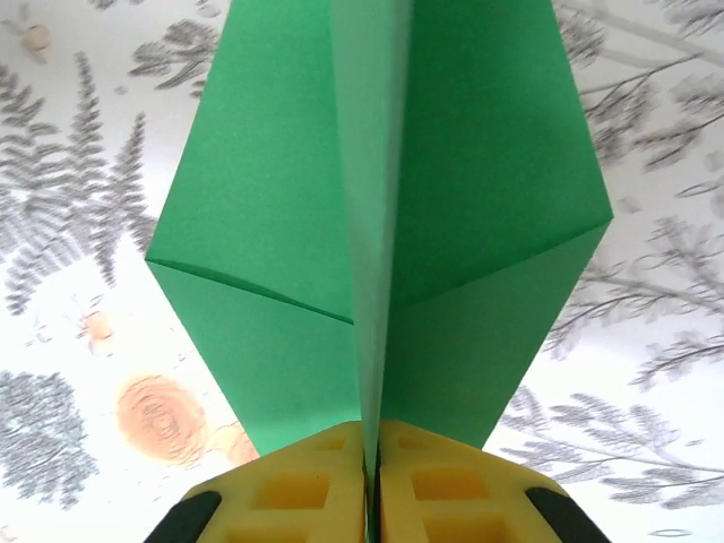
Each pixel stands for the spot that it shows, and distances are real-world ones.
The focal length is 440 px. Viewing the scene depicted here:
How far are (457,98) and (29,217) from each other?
159 millimetres

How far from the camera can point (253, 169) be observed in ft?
0.30

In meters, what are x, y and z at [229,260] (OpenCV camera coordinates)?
(-0.030, -0.002, 0.096)

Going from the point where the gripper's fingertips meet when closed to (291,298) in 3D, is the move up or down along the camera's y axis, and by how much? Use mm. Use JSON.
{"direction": "up", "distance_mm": 30}

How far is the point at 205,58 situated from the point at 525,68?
101 millimetres

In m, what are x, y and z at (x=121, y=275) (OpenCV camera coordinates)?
(-0.088, 0.002, 0.158)

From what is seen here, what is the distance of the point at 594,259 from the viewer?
13.1 centimetres

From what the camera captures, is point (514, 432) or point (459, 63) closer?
point (459, 63)

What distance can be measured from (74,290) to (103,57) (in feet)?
0.27

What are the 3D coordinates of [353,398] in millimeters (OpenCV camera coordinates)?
(-3, 31, 106)

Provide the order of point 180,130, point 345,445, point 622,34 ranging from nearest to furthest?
point 345,445
point 622,34
point 180,130

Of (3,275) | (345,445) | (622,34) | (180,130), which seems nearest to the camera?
(345,445)

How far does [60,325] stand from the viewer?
16.7 cm

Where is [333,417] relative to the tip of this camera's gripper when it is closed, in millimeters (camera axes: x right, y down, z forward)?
(-9, 0, 15)

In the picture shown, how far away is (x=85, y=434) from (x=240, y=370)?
0.384 feet

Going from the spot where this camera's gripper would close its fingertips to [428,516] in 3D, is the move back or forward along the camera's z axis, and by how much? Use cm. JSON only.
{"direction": "back", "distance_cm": 3.6}

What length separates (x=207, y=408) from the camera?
0.16 meters

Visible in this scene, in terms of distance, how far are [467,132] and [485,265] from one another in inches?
1.07

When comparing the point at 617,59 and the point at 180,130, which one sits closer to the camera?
the point at 617,59

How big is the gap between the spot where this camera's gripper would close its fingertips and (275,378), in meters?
0.03

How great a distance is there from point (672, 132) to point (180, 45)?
14.9 centimetres

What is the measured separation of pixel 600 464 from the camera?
14.3 centimetres

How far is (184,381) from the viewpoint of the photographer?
163mm

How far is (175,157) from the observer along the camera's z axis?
0.15 meters

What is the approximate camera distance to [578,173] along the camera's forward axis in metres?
0.09

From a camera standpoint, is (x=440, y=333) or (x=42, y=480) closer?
(x=440, y=333)

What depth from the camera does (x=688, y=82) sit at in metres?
0.12
